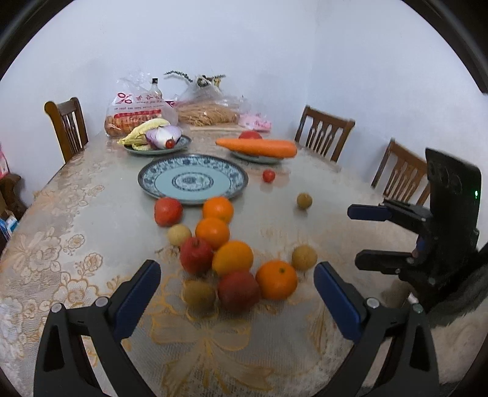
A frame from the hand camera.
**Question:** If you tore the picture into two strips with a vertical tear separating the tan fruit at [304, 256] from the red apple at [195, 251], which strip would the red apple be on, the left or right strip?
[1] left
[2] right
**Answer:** [1] left

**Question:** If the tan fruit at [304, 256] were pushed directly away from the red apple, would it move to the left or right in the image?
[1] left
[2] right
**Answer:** [2] right

